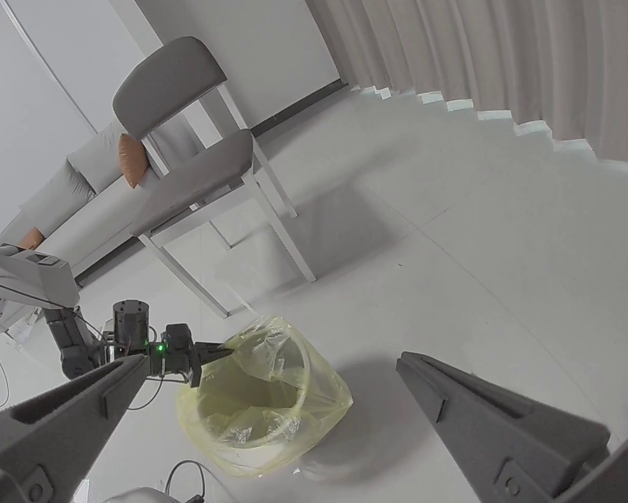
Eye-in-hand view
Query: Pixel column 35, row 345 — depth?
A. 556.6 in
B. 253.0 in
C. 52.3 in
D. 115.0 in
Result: C. 52.3 in
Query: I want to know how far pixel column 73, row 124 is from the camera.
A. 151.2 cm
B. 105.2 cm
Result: A. 151.2 cm
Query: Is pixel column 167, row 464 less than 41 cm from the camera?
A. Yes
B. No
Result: B. No
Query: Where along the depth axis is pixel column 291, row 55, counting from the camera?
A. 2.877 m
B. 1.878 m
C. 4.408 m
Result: B. 1.878 m
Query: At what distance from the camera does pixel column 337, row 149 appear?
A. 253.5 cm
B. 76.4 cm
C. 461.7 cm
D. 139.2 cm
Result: D. 139.2 cm
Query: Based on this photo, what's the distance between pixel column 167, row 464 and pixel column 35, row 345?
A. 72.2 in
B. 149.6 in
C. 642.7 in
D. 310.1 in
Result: A. 72.2 in
